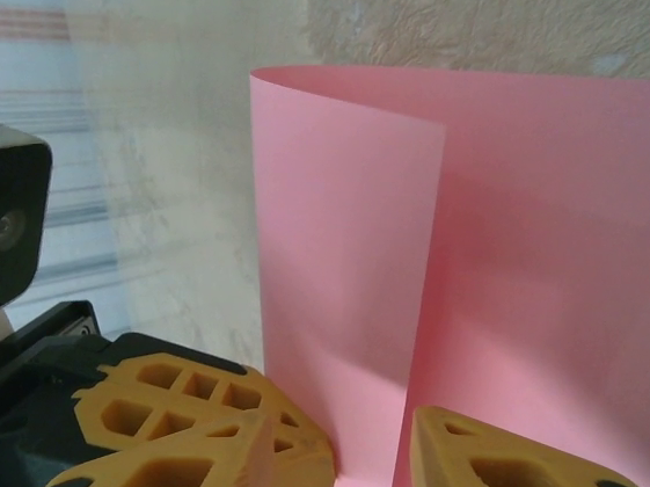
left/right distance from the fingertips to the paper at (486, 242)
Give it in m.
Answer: 0.030 metres to the right.
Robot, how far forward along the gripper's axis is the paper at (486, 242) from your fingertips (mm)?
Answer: 21 millimetres.
